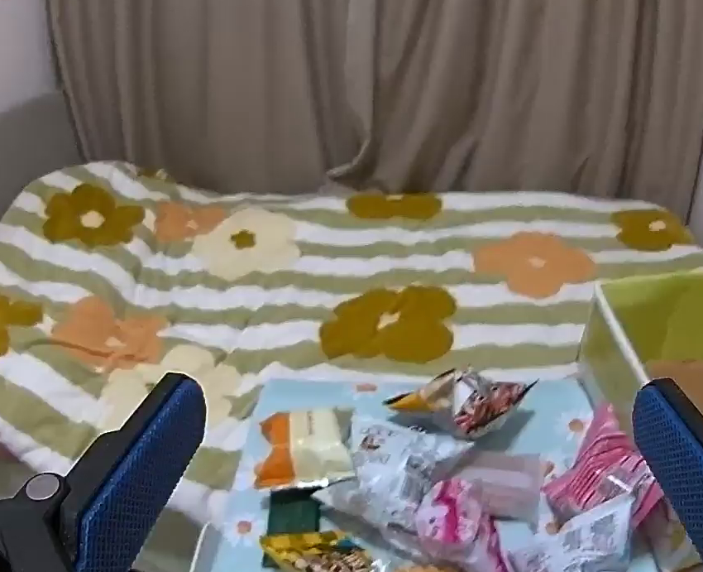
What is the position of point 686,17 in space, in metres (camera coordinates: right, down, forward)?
(1.011, -0.813, 1.150)

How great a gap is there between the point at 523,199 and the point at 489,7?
598 mm

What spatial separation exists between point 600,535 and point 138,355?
0.850 meters

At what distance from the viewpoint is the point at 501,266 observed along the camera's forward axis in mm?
1171

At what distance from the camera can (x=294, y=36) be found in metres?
1.426

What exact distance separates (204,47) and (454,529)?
5.188ft

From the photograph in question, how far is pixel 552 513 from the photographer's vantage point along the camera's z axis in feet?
1.431

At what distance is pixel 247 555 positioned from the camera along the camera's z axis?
0.423 m

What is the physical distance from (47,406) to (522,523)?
0.755 meters

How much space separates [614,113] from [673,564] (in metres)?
1.449

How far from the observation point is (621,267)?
1114mm

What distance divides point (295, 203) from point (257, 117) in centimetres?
38.0

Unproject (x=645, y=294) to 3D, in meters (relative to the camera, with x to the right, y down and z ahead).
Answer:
(0.350, 0.016, 0.540)

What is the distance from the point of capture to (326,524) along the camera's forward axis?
17.84 inches

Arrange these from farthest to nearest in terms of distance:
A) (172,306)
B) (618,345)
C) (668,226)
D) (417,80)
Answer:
1. (417,80)
2. (668,226)
3. (172,306)
4. (618,345)

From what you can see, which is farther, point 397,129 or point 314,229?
point 397,129

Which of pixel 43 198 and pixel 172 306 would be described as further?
pixel 43 198

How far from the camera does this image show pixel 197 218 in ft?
4.764

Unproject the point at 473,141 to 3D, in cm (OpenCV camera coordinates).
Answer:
(38.9, -46.4, 156.3)

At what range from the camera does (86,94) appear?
1.532 metres

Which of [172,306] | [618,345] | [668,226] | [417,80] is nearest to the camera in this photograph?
[618,345]

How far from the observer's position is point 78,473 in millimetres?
82

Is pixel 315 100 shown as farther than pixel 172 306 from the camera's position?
Yes
